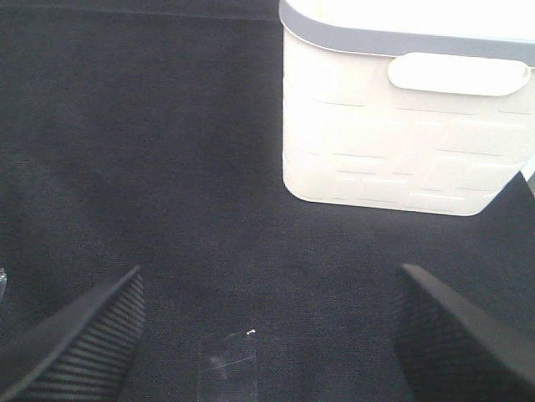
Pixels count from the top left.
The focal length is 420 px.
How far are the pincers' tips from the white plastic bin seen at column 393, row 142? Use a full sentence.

The distance from the fingertips to the white plastic bin seen at column 393, row 142 is 269 millimetres.

